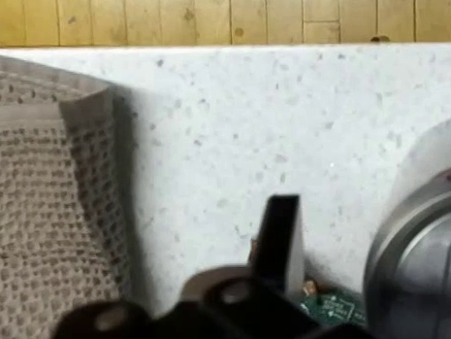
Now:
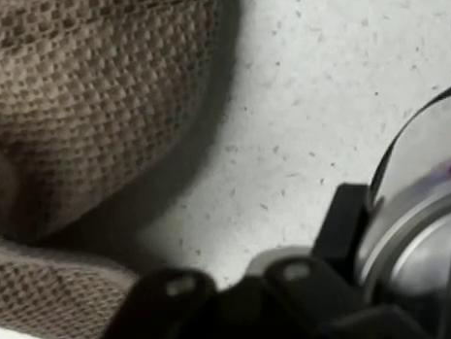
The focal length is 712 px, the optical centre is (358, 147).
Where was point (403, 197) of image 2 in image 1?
moved
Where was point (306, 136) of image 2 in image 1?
out of view
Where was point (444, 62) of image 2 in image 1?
out of view
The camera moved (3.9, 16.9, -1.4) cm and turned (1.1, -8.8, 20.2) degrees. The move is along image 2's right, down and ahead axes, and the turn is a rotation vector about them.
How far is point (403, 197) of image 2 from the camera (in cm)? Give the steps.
In image 1: it moved, so can't triangulate
Depth by eye ≈ 12.5 cm
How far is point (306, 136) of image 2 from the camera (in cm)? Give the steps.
In image 1: out of view, so can't triangulate
Depth by eye ≈ 29.2 cm
